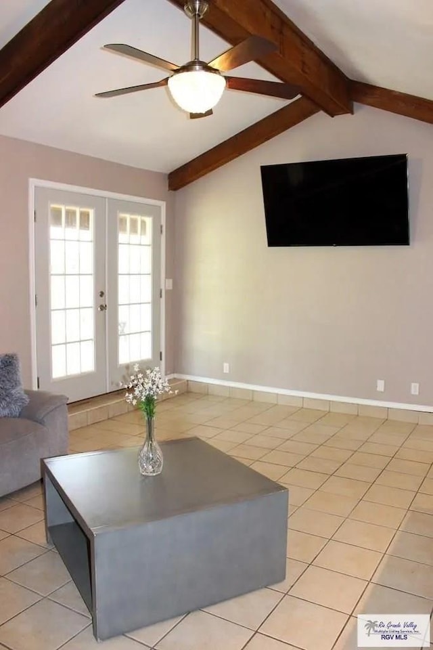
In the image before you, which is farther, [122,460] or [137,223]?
[137,223]

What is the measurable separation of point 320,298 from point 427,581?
318cm

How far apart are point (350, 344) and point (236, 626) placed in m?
3.42

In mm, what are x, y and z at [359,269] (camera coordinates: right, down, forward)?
(1368, -534, 5039)

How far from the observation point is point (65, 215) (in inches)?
186

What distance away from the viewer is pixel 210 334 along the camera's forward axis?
5.96 m

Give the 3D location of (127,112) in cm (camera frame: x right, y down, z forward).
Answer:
(-74, -176, 437)

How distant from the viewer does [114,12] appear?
316cm

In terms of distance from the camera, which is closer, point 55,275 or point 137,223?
point 55,275

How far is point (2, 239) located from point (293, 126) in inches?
116

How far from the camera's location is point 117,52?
252 cm

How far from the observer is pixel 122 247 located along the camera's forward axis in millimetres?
5359

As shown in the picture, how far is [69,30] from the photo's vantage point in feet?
10.1

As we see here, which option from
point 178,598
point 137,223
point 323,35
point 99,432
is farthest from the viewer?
point 137,223

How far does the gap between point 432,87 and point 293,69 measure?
109 centimetres

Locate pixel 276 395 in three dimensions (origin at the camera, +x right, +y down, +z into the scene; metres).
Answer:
(0.64, 0.74, 5.60)

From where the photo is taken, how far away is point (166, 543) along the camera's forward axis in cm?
212

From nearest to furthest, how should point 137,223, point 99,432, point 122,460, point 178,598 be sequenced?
point 178,598 → point 122,460 → point 99,432 → point 137,223

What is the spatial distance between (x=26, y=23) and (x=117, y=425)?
3.21 m

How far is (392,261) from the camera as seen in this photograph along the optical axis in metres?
4.88

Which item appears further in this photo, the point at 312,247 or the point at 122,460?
the point at 312,247

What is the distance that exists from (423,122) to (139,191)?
2784 mm

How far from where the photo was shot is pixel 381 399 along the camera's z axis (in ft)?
16.6
